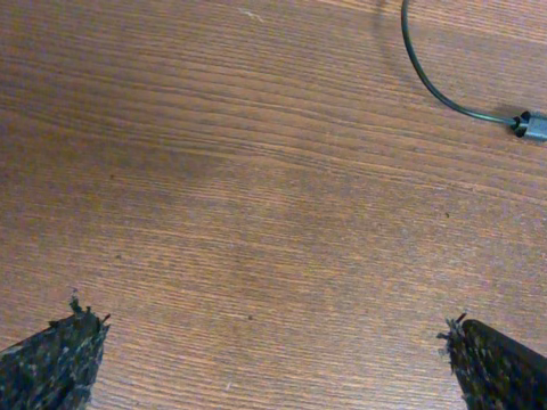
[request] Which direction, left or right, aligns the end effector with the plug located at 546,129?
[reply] right
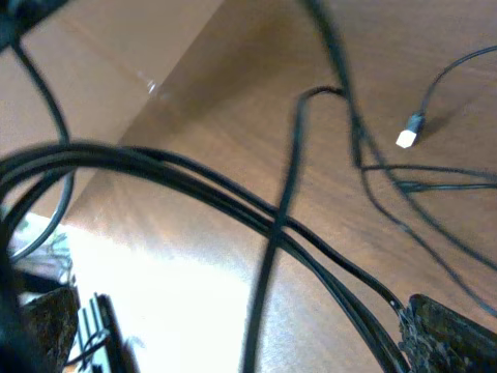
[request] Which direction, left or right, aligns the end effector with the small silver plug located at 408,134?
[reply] right
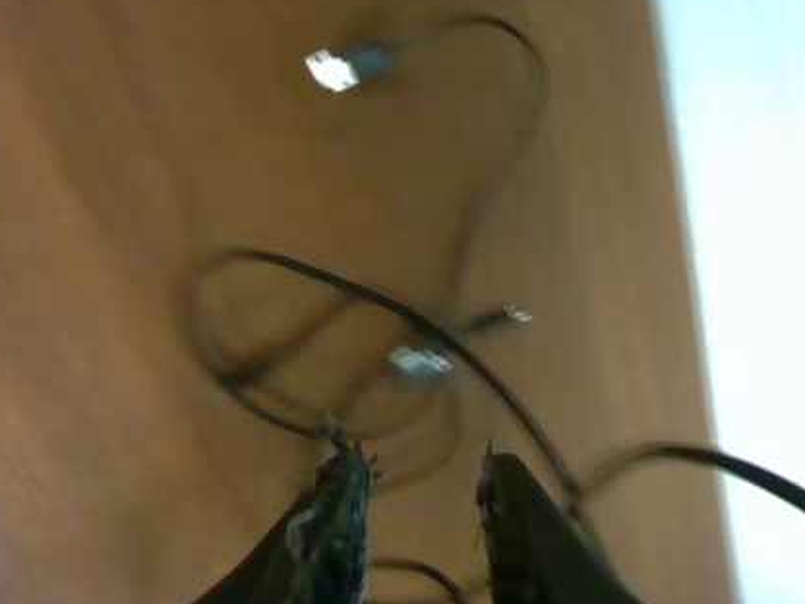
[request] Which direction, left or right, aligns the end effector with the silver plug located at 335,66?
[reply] left
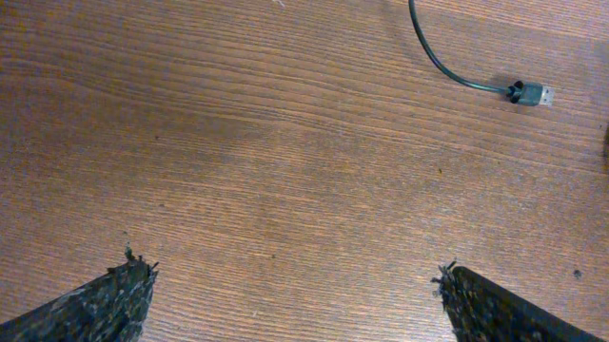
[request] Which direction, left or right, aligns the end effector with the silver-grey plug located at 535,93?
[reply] right
